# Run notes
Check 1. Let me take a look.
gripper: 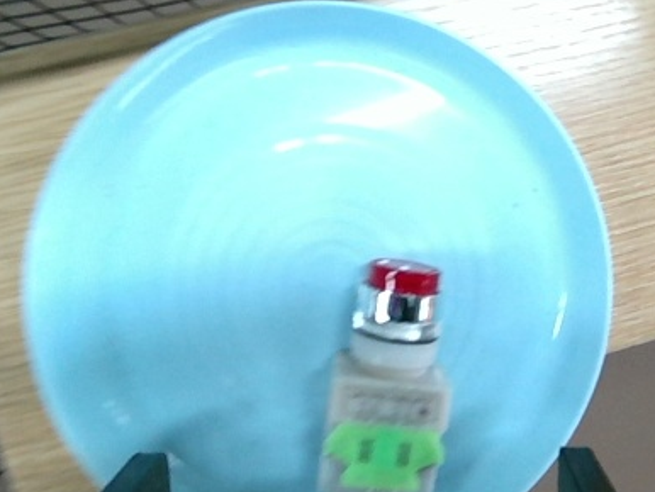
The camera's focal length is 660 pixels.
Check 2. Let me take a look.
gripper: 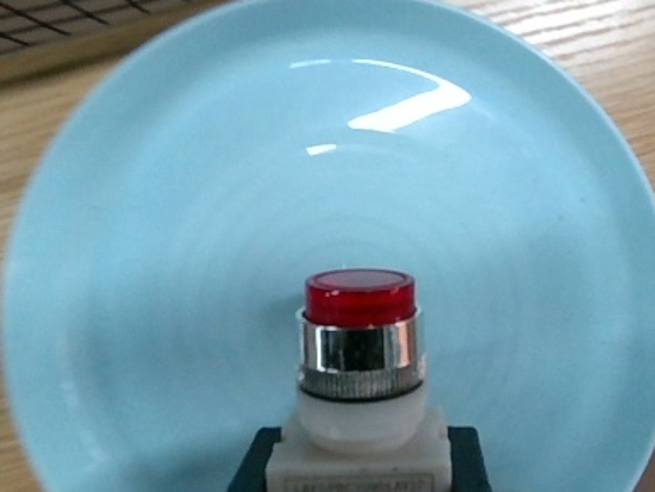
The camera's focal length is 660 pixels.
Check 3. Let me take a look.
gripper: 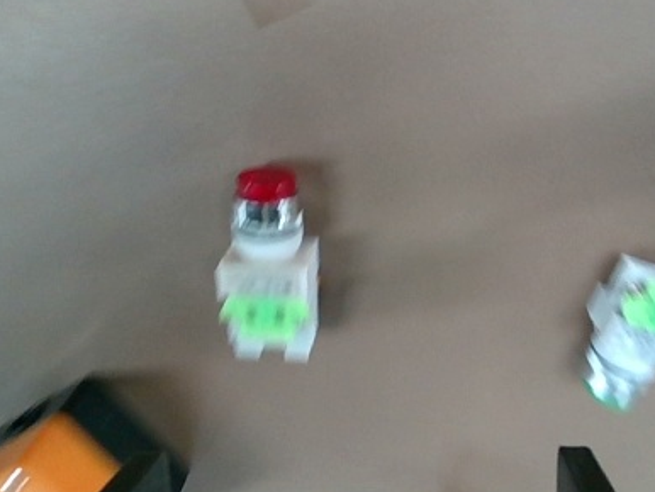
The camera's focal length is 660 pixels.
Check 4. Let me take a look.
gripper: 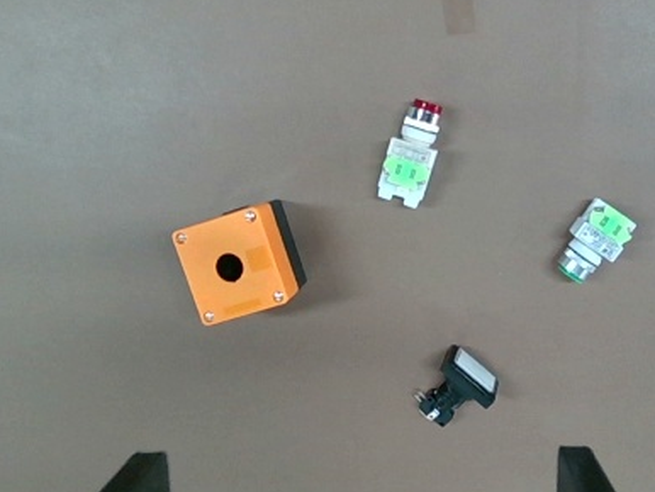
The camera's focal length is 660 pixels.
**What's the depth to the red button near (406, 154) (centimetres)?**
50.3 cm

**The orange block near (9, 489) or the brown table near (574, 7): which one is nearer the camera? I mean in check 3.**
the brown table

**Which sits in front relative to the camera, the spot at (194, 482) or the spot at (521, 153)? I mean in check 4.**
the spot at (521, 153)

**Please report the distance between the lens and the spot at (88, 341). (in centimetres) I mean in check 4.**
61.6 cm

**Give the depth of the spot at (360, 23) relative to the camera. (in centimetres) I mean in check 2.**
18.0 cm

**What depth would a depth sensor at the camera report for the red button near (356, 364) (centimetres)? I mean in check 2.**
13.6 cm

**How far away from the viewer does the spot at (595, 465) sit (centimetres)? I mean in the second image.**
18.7 cm

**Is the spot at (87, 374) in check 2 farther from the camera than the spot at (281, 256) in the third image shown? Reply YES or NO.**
NO

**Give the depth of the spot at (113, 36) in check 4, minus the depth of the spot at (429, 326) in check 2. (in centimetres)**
36.2 cm

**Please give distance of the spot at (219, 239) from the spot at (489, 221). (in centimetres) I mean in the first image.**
9.2 cm

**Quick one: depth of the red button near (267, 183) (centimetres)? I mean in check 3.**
26.1 cm

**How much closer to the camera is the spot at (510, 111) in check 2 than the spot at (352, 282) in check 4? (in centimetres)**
37.3 cm

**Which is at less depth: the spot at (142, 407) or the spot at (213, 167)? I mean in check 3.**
the spot at (213, 167)

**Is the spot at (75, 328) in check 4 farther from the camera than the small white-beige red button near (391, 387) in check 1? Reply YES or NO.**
YES

